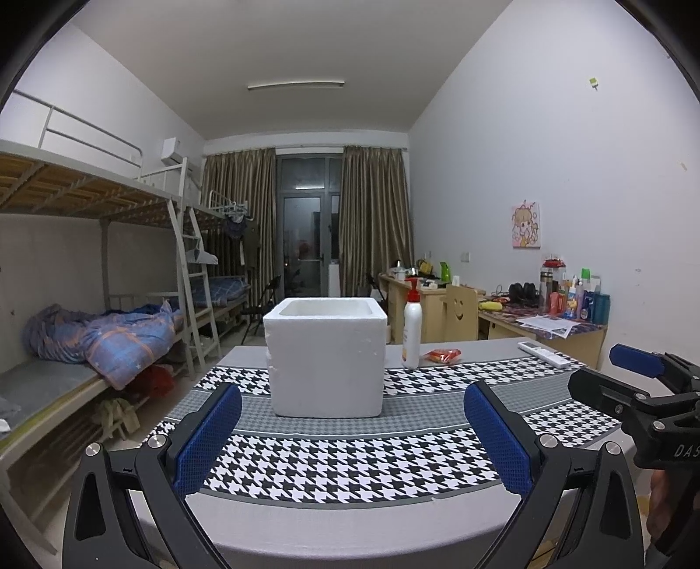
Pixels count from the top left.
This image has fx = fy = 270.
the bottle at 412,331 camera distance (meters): 0.562
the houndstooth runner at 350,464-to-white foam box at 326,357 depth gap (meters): 0.082
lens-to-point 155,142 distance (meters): 2.198
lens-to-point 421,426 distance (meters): 0.364
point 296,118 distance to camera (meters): 3.272
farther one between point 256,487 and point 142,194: point 142,194
